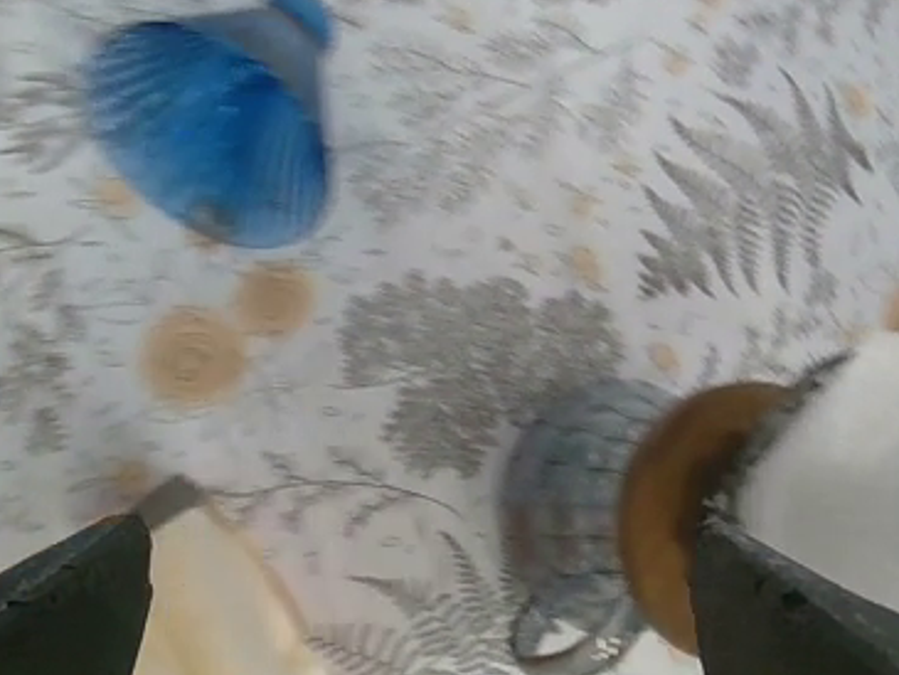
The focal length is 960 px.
### distance from camera to the blue dripper, in inches? Leave out the unit.
15.0

### Relative to where the hand is now, is the blue dripper left or right?
left

